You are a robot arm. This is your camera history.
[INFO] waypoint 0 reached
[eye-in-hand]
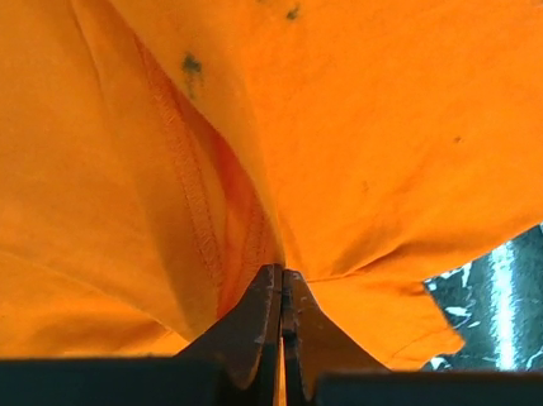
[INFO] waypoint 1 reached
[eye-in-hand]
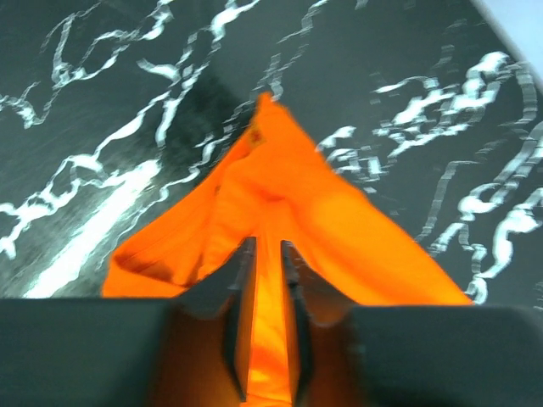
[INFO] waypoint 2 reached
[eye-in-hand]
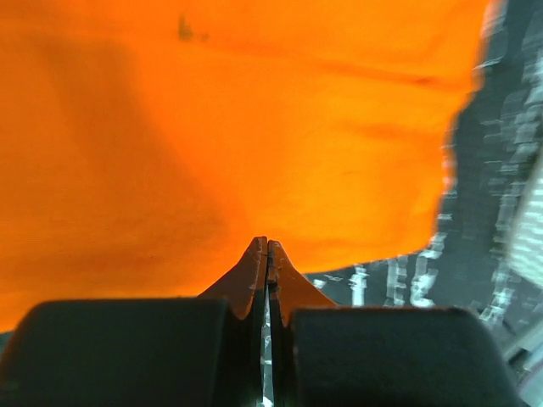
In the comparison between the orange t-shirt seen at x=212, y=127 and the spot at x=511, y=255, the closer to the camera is the orange t-shirt seen at x=212, y=127.
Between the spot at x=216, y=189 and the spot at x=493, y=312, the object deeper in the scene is the spot at x=493, y=312.
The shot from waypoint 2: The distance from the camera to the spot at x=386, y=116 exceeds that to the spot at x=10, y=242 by 69 mm.
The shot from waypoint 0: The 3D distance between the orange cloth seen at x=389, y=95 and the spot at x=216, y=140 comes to 71 mm.
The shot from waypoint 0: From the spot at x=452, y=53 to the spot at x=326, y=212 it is 82 mm.
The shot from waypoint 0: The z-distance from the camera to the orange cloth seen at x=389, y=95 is 196 mm.
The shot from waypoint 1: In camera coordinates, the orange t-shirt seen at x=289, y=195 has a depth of 217 mm.
